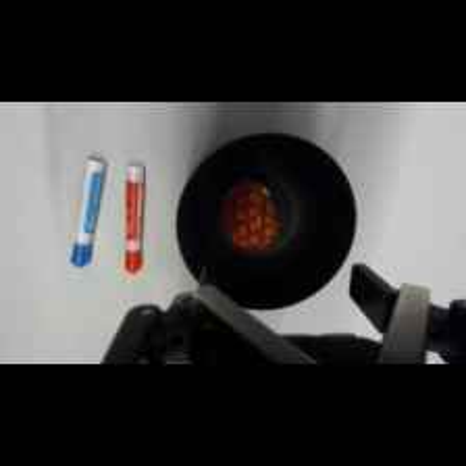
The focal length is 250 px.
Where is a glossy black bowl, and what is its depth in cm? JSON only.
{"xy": [313, 198], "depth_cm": 27.6}
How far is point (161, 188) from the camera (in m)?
0.281
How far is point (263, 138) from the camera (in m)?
0.221
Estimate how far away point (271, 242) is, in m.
0.303
